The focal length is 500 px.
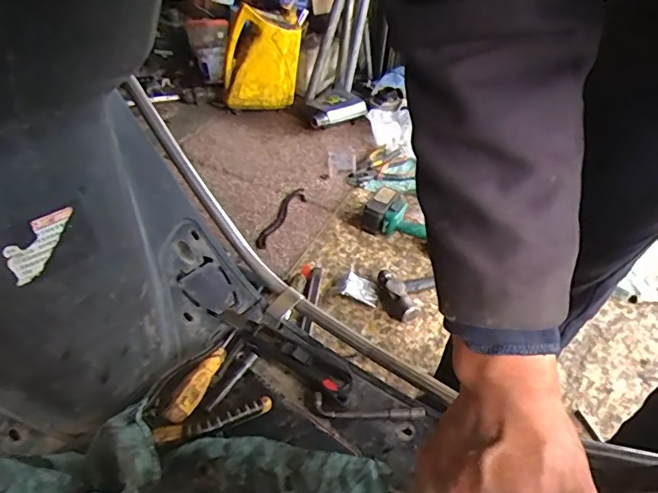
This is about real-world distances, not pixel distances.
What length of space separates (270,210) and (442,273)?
1.011m

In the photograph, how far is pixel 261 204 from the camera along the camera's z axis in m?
1.312

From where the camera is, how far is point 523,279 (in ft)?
0.922

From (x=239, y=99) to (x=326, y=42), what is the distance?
0.348 meters

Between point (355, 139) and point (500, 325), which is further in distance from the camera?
point (355, 139)

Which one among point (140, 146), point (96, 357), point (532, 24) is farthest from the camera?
point (140, 146)

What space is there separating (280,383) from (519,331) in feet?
1.081

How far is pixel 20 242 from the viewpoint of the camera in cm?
39.6

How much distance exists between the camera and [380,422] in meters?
0.510

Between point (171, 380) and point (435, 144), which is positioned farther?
point (171, 380)

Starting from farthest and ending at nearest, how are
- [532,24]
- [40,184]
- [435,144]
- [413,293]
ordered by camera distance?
[413,293], [40,184], [435,144], [532,24]

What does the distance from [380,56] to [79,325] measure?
1.730 metres

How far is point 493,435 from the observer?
0.280 m

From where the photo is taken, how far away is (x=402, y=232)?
4.062 feet

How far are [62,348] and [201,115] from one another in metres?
1.354

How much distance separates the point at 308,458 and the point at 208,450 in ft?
0.307

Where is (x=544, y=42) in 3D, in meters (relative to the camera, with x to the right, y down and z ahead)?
(0.118, -0.112, 0.275)

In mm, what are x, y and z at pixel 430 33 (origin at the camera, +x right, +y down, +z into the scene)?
(57, -119, 280)

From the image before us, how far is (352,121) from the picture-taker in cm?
171.9

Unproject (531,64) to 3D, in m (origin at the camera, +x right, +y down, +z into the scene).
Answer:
(0.113, -0.101, 0.279)

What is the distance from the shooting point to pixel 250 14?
5.126 feet

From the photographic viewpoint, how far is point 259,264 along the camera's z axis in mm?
657
